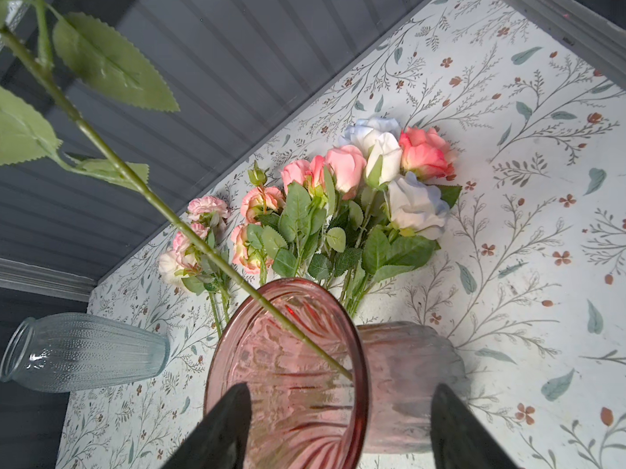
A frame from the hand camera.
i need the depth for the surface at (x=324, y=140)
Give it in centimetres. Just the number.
51.5
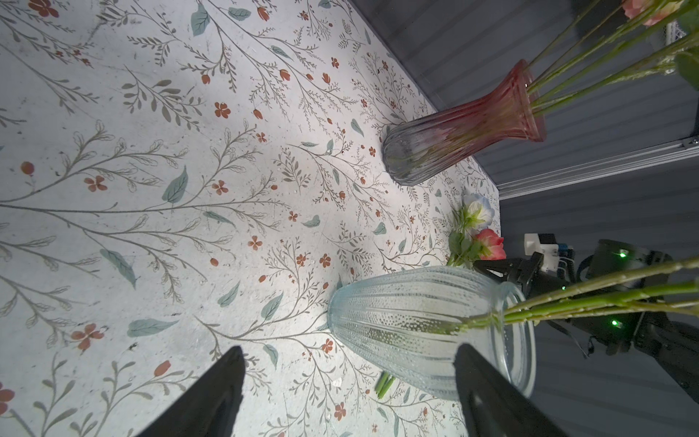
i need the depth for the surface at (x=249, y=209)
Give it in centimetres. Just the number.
26.2
